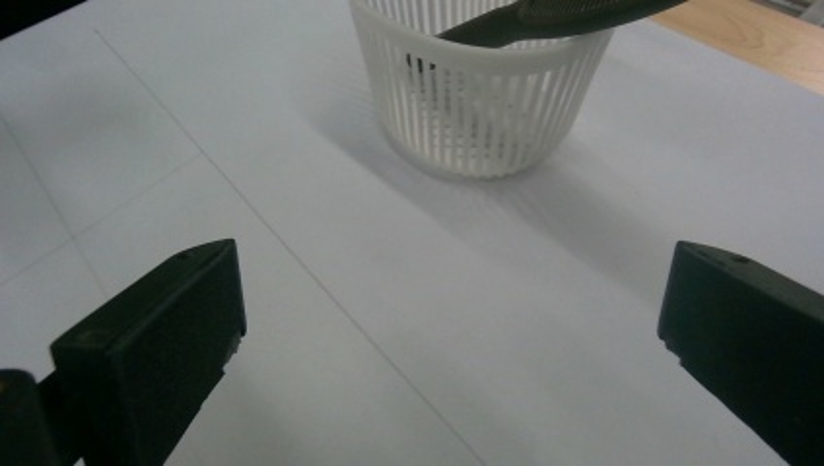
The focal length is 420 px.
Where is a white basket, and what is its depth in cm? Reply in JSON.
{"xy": [477, 103], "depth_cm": 19.2}
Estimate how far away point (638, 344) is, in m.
0.196
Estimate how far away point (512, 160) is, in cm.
23.1
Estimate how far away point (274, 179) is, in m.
0.264
